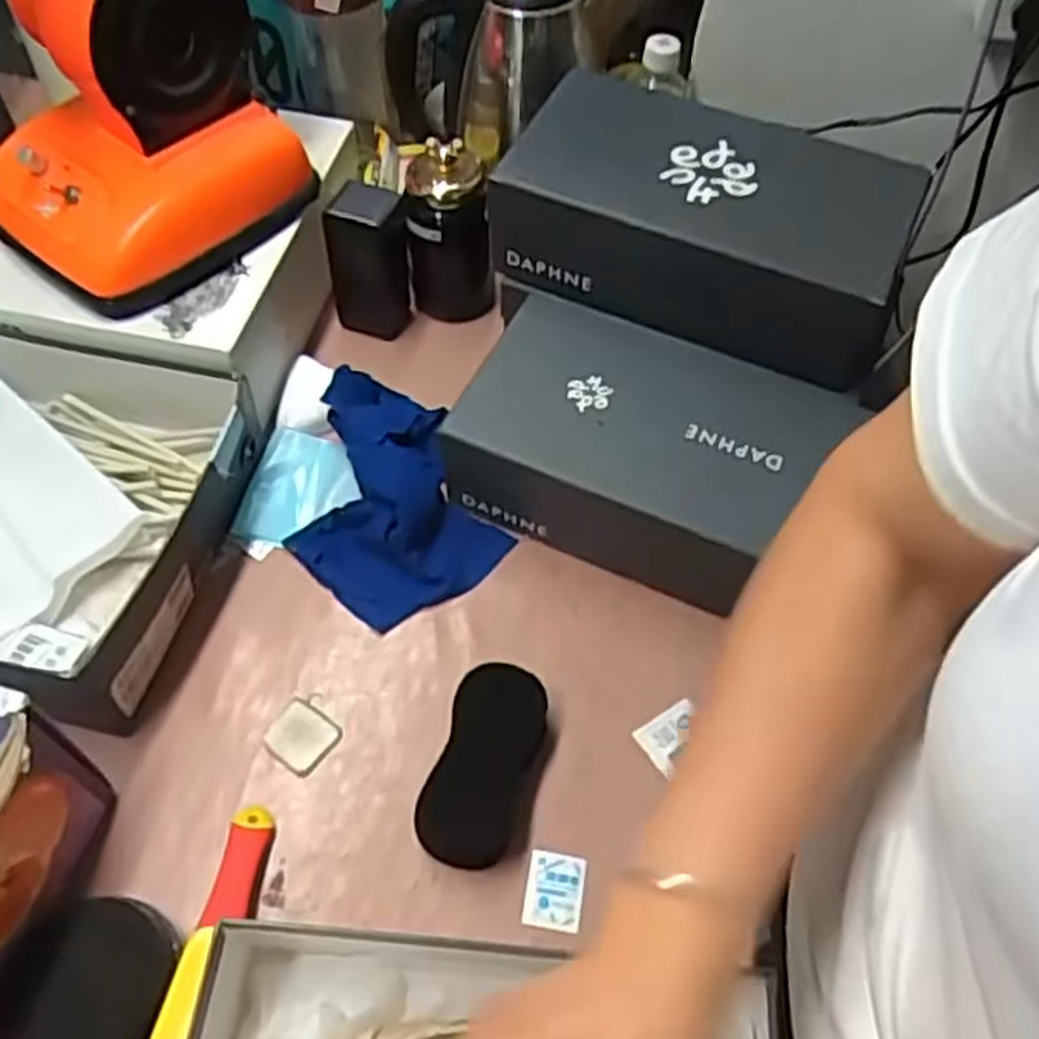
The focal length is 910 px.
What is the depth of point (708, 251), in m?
0.666
